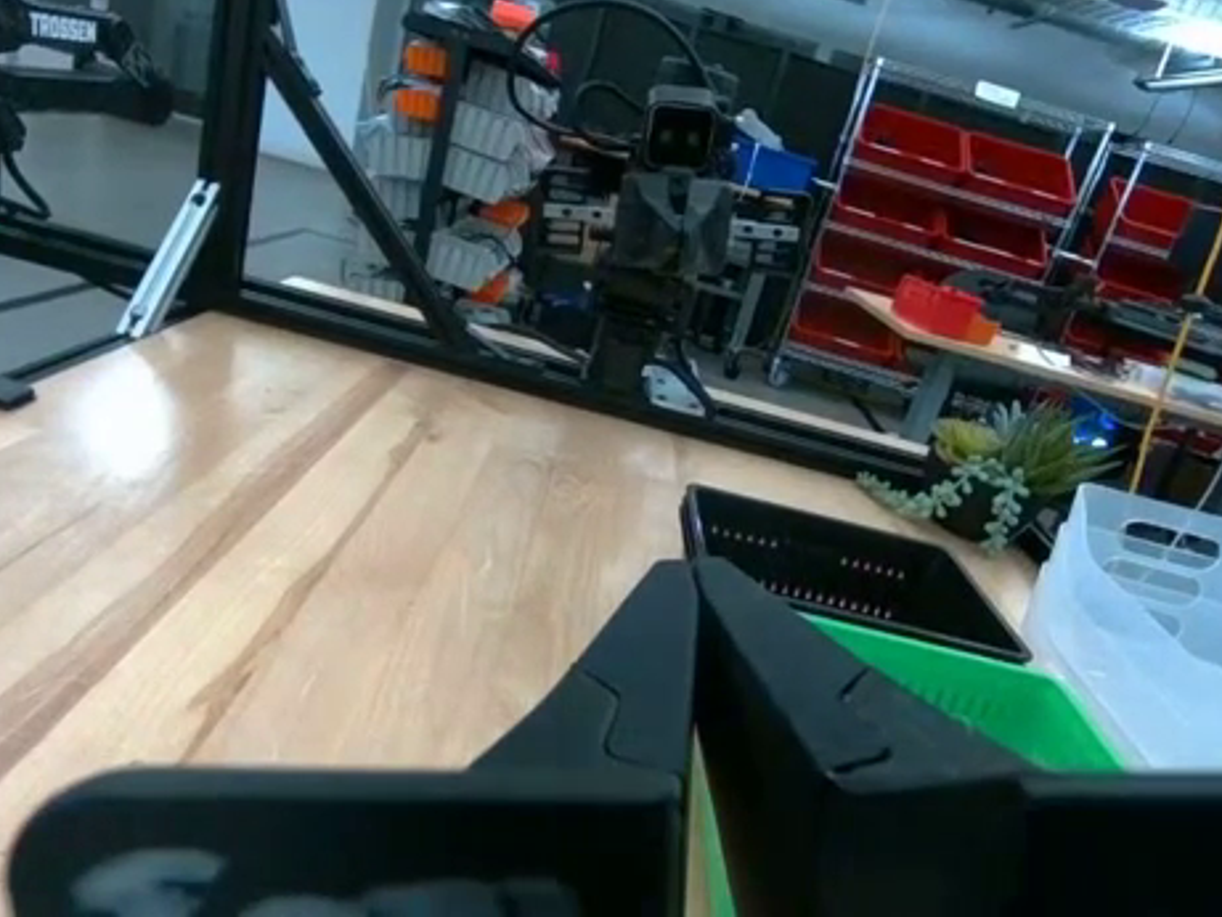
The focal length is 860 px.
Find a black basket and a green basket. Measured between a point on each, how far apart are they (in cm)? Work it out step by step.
Black basket: at (868, 576), depth ≈ 48.0 cm
Green basket: at (1008, 701), depth ≈ 35.5 cm
Offset across the image ≈ 3.9 cm
Depth offset = 48.0 - 35.5 = 12.5 cm
Distance = √(offset across the image² + depth offset²) = √(3.9² + 12.5²) = 13.1 cm
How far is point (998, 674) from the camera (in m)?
0.352
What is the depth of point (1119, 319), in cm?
336.5
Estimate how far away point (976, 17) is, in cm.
419.0
